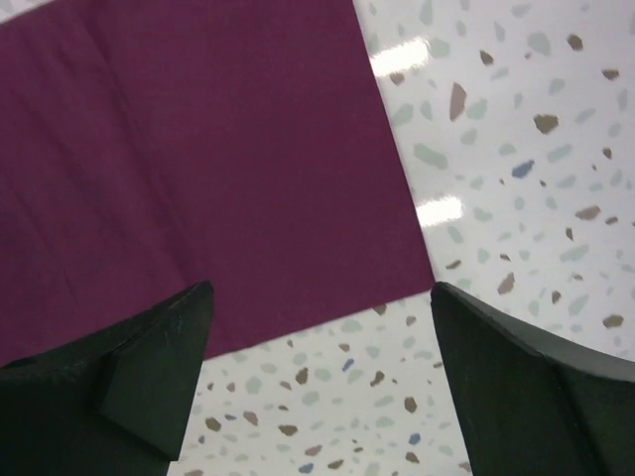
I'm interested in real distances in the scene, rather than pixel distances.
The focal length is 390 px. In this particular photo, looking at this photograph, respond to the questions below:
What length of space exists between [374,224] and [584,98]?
189 mm

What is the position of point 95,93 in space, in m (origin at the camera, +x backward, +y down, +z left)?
(-0.293, -0.114, 0.175)

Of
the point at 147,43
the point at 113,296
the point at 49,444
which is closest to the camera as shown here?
the point at 49,444

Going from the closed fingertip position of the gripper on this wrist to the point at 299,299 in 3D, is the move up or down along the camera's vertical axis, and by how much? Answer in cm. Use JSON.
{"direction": "down", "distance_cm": 3.2}

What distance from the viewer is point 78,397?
68mm

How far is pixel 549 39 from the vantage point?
11.26 inches

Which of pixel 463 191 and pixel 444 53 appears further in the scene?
pixel 463 191

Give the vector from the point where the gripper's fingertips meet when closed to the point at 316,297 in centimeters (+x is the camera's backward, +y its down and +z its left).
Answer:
(-20.1, 3.0, 0.7)

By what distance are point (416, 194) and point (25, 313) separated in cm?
36.5

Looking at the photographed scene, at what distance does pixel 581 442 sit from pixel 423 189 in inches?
10.70

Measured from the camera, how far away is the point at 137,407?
8.9 centimetres

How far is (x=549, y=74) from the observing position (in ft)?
0.964

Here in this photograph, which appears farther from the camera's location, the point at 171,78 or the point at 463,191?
the point at 463,191

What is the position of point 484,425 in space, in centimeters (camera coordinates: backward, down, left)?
(-10.1, 4.8, -4.2)

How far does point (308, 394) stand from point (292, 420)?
0.038 metres

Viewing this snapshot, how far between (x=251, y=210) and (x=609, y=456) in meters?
0.290

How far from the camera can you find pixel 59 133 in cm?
30.1

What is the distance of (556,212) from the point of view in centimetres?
32.9

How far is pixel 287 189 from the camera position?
0.318m

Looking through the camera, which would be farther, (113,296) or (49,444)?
(113,296)

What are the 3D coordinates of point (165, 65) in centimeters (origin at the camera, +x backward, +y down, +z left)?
(-28.8, -13.3, 11.9)

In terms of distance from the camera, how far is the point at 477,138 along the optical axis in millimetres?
309

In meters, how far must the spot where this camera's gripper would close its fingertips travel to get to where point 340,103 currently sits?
0.194

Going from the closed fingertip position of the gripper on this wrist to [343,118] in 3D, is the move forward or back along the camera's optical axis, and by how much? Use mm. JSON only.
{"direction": "forward", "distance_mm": 151}

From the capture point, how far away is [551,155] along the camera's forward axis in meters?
0.313

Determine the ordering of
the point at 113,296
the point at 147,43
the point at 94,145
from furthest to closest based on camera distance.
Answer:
the point at 113,296 > the point at 94,145 > the point at 147,43

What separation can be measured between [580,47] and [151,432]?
14.16 inches
